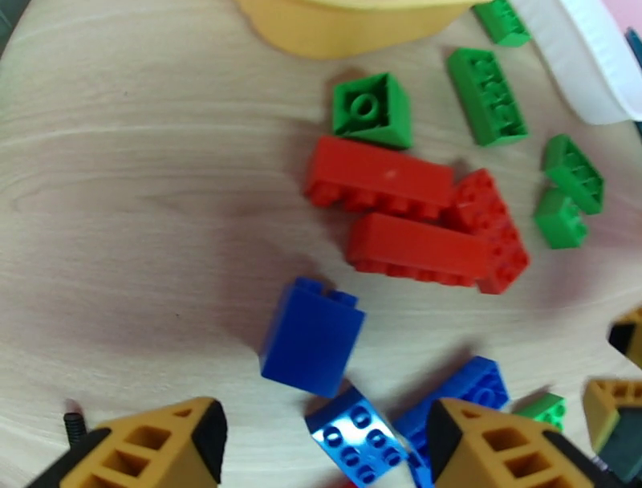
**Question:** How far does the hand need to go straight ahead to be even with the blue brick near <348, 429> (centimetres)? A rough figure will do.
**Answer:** Roughly 3 cm

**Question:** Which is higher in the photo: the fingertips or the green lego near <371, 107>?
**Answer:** The green lego near <371, 107>

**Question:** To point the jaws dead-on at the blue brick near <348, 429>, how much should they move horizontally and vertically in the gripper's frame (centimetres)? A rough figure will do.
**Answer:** Right by 1 cm, down by 6 cm

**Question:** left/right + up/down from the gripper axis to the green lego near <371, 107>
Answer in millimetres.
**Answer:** Right by 22 mm, up by 75 mm

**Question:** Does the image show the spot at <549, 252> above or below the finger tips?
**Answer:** Above

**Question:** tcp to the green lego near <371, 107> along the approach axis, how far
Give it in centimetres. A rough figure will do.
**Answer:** Roughly 12 cm

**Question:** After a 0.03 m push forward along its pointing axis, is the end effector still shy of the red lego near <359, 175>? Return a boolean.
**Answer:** True

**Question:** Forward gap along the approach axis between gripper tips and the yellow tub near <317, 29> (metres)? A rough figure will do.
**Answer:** Roughly 0.10 m

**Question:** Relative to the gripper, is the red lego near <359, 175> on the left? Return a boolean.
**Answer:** False

